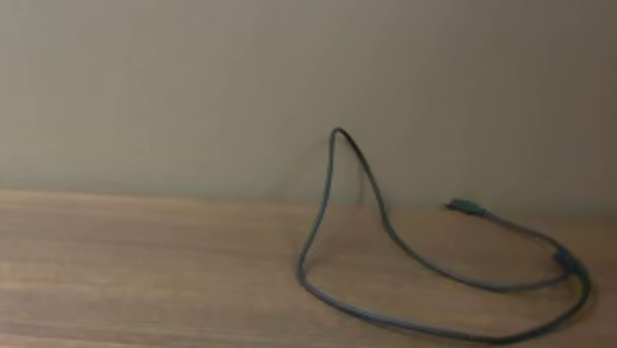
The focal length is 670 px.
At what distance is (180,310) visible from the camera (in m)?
0.45

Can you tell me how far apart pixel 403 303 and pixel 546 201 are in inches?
9.98

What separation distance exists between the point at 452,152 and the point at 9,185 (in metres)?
0.42

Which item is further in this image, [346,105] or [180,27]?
[346,105]

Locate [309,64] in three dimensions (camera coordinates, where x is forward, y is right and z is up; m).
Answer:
(0.606, -0.002, 0.096)

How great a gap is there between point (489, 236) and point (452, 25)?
18.4cm

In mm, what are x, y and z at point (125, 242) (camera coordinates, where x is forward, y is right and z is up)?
(525, -150, -56)

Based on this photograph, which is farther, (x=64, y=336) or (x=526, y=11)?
(x=526, y=11)

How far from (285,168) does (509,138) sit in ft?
0.67

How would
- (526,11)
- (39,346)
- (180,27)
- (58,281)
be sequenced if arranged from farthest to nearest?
(526,11), (180,27), (58,281), (39,346)

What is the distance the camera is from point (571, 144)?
66.4 centimetres

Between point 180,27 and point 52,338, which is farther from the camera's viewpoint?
point 180,27

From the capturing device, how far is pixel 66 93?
583 mm

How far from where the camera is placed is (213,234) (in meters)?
0.56

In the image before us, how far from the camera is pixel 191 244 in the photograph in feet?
1.77

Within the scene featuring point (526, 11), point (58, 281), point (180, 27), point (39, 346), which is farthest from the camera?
point (526, 11)

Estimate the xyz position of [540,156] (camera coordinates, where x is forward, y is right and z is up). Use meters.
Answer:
(0.665, 0.206, 0.014)

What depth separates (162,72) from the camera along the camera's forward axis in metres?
0.59

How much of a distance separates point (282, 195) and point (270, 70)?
12.2 centimetres

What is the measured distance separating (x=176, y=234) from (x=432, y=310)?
210 millimetres

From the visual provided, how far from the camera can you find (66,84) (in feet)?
1.90

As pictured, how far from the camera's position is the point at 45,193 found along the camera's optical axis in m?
0.59

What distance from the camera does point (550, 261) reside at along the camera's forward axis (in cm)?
58.2
